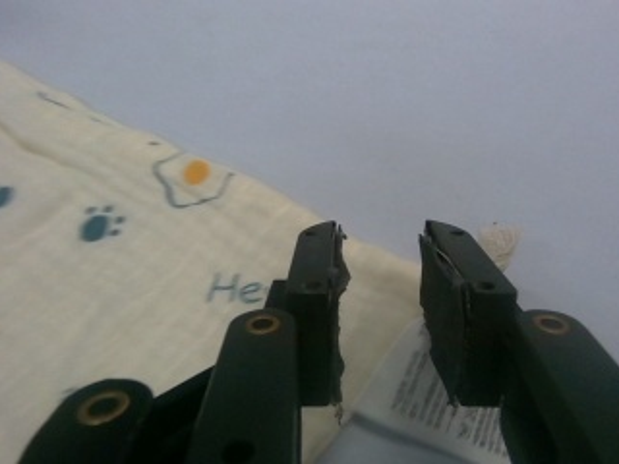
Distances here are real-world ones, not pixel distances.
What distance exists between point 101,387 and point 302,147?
0.382 ft

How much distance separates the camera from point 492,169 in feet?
0.479

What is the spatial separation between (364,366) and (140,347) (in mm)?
66

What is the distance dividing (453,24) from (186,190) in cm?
14.6

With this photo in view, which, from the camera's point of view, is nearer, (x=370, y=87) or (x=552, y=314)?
(x=552, y=314)

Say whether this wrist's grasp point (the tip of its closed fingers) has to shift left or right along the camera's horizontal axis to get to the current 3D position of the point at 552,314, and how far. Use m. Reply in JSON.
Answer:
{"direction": "right", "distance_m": 0.025}

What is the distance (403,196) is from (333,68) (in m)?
0.077

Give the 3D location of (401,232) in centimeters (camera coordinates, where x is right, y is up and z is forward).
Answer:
(3.1, 0.0, 13.7)

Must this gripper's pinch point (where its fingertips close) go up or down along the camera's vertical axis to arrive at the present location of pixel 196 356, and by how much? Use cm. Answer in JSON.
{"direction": "down", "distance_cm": 2.7}

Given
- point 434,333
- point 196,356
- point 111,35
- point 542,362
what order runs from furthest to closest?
point 111,35, point 196,356, point 434,333, point 542,362

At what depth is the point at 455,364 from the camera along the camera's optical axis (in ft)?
0.253

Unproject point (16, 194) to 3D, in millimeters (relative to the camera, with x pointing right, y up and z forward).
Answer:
(-111, 14, 168)

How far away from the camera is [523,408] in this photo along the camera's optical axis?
0.209ft

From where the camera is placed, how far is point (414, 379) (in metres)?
0.101

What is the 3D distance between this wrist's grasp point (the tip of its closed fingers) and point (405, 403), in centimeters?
3.7

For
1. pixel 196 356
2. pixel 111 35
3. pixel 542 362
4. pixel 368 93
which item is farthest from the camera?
pixel 111 35

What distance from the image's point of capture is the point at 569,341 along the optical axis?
0.064 metres

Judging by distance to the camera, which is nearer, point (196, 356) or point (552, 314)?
point (552, 314)

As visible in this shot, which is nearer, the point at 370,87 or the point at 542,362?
the point at 542,362

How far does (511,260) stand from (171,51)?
18.2 centimetres

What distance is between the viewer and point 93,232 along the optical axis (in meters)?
0.153

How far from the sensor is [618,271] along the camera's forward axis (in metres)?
0.120

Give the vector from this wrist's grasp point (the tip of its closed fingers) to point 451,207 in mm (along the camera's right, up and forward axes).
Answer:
(30, 17, 28)

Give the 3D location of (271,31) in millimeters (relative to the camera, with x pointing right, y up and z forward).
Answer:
(-18, 99, 208)

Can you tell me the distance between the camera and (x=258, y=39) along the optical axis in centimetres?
20.6

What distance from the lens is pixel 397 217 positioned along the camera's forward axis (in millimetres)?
140

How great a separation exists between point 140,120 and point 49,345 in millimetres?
96
